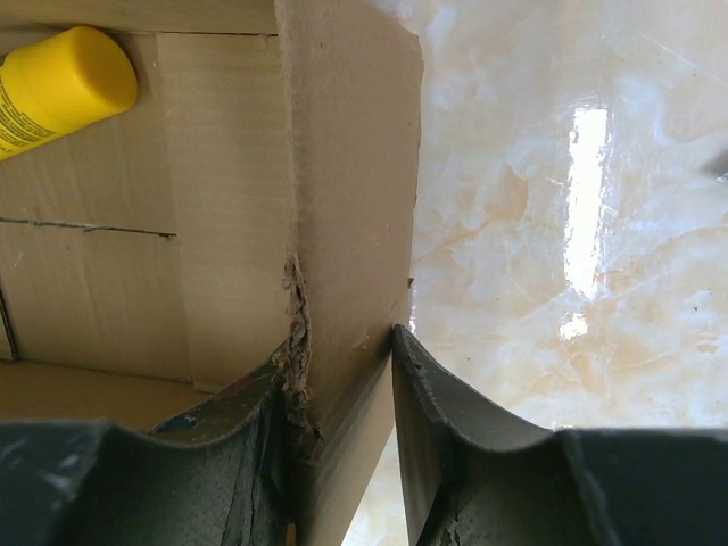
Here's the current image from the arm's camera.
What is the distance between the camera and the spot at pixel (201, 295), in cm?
20.3 centimeters

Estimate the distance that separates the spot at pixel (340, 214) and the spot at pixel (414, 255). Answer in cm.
8.6 centimeters

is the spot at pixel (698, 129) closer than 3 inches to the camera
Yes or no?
no

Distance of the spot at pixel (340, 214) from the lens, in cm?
10.2 centimeters

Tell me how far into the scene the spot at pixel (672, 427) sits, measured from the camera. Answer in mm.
190 millimeters

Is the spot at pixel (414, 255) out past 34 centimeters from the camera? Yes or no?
no

